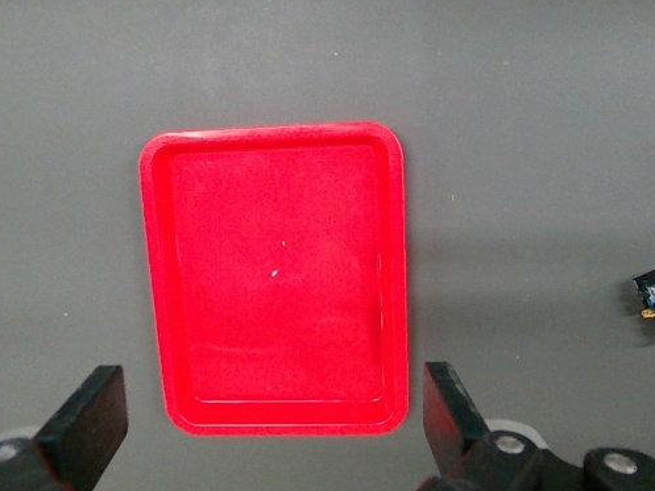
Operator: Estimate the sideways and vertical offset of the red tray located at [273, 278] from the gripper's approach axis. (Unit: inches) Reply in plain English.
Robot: The alignment correction needed for the red tray located at [273, 278] in the end effector's frame is 1.1 inches left and 2.0 inches down.
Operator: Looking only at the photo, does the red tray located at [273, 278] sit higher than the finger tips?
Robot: Yes.
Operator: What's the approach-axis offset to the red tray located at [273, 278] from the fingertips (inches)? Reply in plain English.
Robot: The axial distance from the jaws to the red tray located at [273, 278] is 15.2 inches.
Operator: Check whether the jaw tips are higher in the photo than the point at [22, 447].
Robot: Yes.
